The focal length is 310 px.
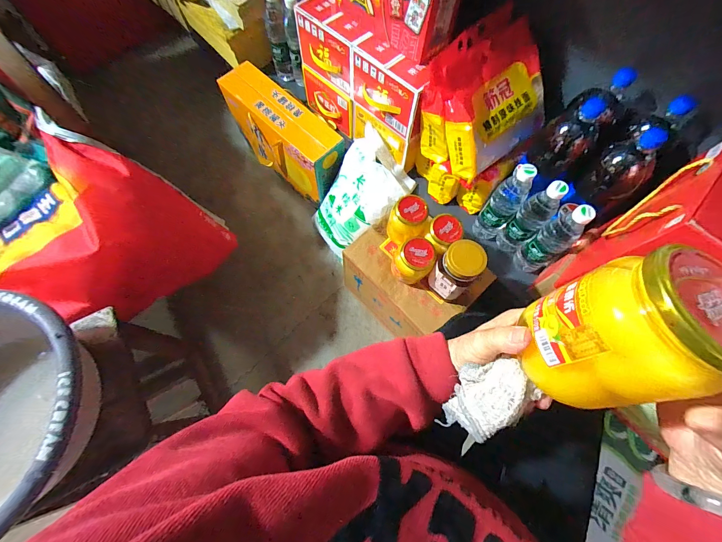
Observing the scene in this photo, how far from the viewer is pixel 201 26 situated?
41.80 inches

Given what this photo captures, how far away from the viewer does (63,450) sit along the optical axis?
0.43 metres

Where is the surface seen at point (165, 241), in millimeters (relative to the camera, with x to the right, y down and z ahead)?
(-516, -79, 815)

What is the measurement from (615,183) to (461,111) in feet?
1.03

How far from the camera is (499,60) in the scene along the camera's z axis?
0.64 metres

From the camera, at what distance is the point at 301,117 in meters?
0.90

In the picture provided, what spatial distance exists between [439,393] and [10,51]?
42.41 inches

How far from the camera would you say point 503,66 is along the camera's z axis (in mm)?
647

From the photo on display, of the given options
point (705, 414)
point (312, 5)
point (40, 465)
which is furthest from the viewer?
point (312, 5)

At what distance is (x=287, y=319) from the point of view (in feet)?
3.32

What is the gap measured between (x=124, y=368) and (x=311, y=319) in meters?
0.49

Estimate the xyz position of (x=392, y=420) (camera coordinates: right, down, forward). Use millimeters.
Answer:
(30, 146, 301)

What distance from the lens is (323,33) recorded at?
73.1 centimetres

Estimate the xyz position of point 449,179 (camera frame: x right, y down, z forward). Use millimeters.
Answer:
(221, -229, 774)

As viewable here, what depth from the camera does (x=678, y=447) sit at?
0.22m

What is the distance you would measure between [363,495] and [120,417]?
2.824 feet

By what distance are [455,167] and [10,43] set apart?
1025 millimetres

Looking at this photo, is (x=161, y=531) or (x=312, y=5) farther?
(x=312, y=5)

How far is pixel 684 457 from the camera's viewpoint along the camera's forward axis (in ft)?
0.72

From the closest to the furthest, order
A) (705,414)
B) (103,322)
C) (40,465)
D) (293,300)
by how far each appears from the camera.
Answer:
(705,414), (40,465), (103,322), (293,300)

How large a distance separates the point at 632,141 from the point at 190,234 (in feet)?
3.40

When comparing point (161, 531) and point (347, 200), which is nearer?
point (161, 531)
